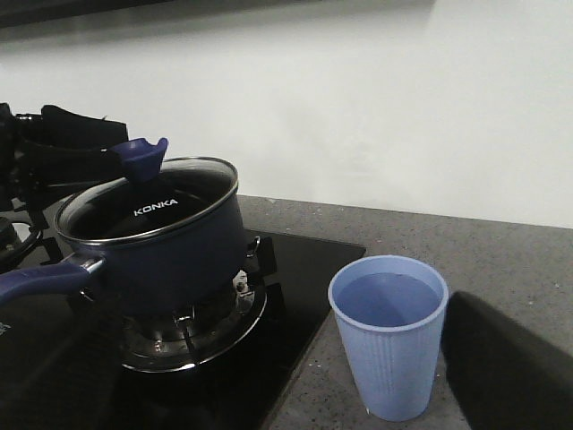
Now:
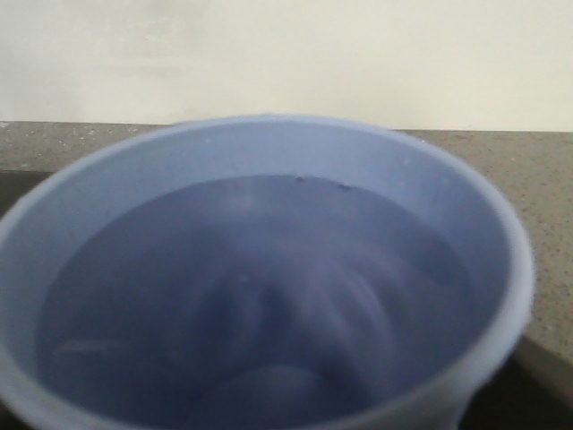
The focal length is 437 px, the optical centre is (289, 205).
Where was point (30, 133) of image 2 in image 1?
[287, 208]
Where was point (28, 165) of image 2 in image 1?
[289, 229]
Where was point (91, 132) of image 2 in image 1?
[319, 209]
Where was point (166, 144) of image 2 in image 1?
[365, 260]
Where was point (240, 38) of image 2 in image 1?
[409, 162]
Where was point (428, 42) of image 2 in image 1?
[537, 170]
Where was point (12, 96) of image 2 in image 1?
[278, 185]
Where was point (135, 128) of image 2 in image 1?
[343, 208]
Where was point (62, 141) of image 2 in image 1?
[304, 215]
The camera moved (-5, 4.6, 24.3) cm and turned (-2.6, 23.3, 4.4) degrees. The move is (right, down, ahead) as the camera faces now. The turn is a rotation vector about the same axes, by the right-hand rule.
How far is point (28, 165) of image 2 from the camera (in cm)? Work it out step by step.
Match in image 1: (289, 229)
Lens distortion: small
Corrected for the turn = (289, 229) rotated by (2.6, -23.3, -4.4) degrees = (102, 217)
Disparity in x = 102 - 28 = 74 px
Pixels from centre = 102 - 289 = -187 px
Depth = (focal length * move right - pixels from centre * move ahead) / disparity = (437 * (-5) - (-187) * 24.3) / 74 = (-2185 - (-4544.1)) / 74 = 2359.1 / 74 = 31.9 cm
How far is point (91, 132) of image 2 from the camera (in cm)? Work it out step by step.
Match in image 1: (319, 209)
Lens distortion: small
Corrected for the turn = (319, 209) rotated by (2.6, -23.3, -4.4) degrees = (135, 193)
Disparity in y = 193 - 132 = 61 px
Pixels from centre = 193 - 205 = -12 px
Depth = (focal length * move down - pixels from centre * move ahead) / disparity = (437 * 4.6 - (-12) * 24.3) / 61 = (2010.2 - (-291.6)) / 61 = 2301.8 / 61 = 37.7 cm
